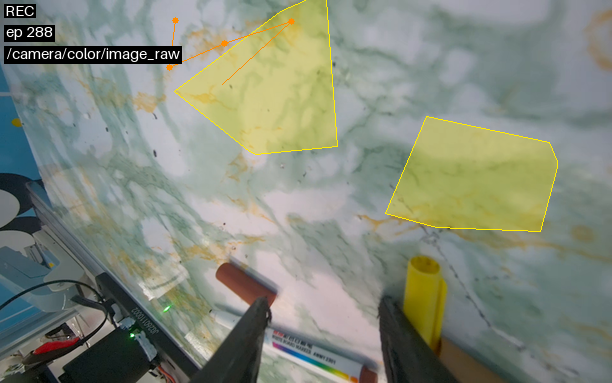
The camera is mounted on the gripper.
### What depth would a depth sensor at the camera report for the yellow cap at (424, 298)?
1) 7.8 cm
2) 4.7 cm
1

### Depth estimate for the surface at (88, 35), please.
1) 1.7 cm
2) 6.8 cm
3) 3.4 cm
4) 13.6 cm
4

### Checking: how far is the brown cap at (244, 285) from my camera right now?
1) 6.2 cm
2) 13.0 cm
2

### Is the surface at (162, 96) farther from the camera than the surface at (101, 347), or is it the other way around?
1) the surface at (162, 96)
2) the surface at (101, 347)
2

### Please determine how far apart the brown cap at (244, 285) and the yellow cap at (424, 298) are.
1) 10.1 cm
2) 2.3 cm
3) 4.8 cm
1

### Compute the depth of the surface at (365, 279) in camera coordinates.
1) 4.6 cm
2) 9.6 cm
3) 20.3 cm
2

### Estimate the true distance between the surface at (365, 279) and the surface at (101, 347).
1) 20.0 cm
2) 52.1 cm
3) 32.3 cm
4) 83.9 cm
3

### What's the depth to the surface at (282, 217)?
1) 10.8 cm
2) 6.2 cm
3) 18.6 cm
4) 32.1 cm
1

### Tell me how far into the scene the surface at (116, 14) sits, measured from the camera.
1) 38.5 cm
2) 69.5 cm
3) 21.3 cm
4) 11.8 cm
4

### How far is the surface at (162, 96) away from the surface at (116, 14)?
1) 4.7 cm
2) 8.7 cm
1

